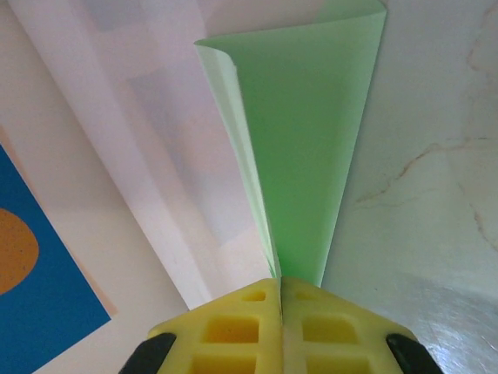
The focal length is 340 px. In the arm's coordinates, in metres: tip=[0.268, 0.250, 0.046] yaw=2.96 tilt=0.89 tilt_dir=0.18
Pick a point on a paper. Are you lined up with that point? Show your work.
Paper: pixel (289, 86)
Spot straight below the gripper: (364, 229)
Error right in the picture ≈ -0.024 m
Error up in the picture ≈ 0.045 m
Picture right, in the arm's axes = (cos(yaw), sin(yaw)) = (cos(2.96), sin(2.96)) = (-0.984, 0.181)
Picture up, in the arm's axes = (-sin(yaw), cos(yaw)) = (-0.181, -0.984)
Move = error right * picture right + error up * picture up = -0.024 * (-0.984, 0.181) + 0.045 * (-0.181, -0.984) = (0.015, -0.049) m
New position = tip + move = (0.268, 0.250) + (0.015, -0.049) = (0.283, 0.201) m
Length of the move = sqrt(0.015^2 + (-0.049)^2) = 0.051 m
Lined up (within 0.02 m)? 0.051 >= 0.02, so no
